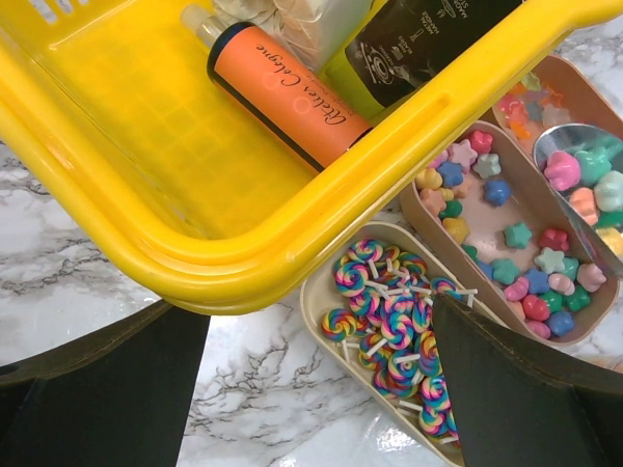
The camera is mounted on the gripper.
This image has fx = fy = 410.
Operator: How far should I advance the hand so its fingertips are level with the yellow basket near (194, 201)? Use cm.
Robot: 15.1 centimeters
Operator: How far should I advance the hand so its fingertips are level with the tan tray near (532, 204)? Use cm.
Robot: 17.4 centimeters
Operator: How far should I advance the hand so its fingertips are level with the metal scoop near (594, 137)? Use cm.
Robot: 20.9 centimeters
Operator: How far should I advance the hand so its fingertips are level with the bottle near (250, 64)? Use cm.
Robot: 20.7 centimeters
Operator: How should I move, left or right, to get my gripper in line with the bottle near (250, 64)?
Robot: left
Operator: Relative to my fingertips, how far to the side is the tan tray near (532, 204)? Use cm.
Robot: 17.6 centimeters right
